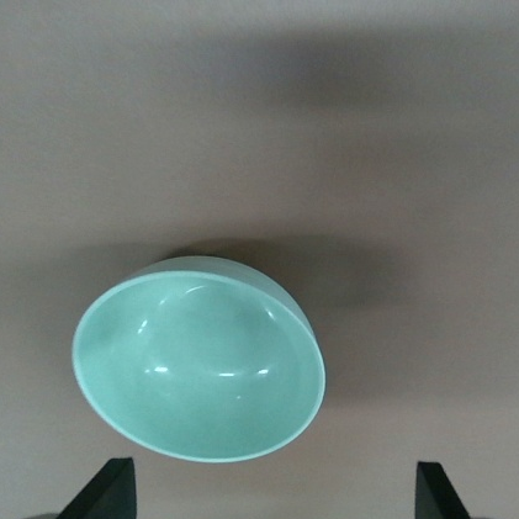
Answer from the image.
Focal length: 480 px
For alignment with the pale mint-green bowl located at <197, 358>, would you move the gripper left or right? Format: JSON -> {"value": "left"}
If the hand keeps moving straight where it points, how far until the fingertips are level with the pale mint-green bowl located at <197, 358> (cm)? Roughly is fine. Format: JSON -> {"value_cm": 15}
